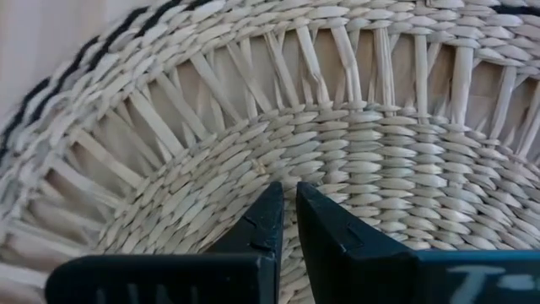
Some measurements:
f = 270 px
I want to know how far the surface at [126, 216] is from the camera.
roughly 0.095 metres
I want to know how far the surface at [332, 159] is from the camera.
roughly 0.099 metres
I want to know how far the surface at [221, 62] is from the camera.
roughly 0.098 metres
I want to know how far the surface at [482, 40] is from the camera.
roughly 0.104 metres
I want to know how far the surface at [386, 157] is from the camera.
roughly 0.099 metres
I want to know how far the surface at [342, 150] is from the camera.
roughly 0.099 metres
